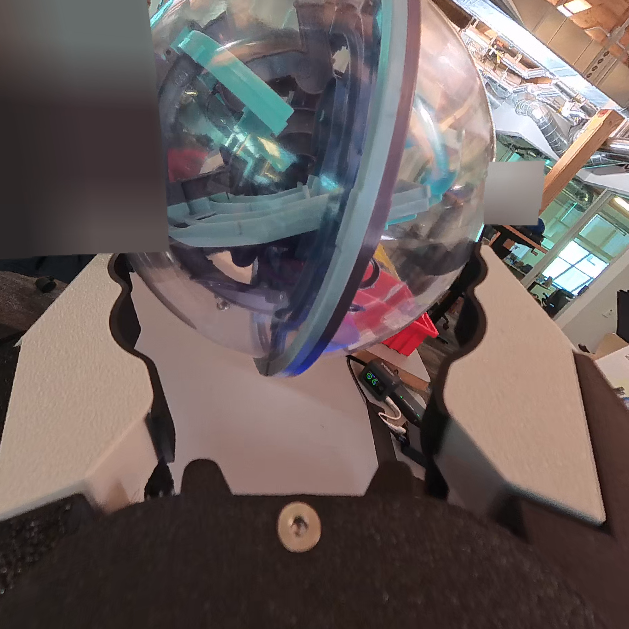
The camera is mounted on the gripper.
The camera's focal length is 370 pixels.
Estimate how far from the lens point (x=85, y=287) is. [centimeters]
9.8
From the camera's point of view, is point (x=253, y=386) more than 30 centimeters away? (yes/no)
Yes.
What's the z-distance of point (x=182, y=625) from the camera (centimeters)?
4.6
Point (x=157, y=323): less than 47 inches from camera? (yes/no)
Yes.
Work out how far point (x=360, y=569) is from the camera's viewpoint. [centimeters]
5.1
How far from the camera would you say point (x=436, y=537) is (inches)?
2.1
